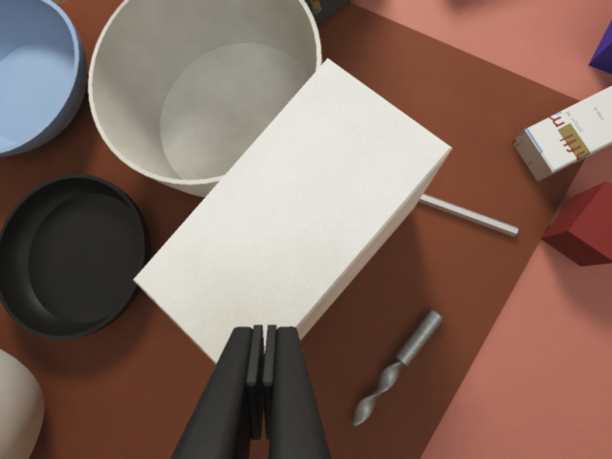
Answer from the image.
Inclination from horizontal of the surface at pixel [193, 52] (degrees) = 80
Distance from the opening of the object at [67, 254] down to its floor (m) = 0.015
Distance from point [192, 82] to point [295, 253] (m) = 0.170
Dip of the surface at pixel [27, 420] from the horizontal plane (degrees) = 69
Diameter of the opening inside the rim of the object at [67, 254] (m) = 0.089
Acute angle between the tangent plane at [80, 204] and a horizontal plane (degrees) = 0
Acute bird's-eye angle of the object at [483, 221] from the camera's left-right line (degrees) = 23
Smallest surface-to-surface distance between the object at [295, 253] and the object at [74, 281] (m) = 0.042
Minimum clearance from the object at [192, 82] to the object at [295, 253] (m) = 0.006
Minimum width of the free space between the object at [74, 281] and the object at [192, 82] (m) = 0.022
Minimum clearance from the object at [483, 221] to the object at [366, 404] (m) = 0.051
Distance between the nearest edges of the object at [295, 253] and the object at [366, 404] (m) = 0.040
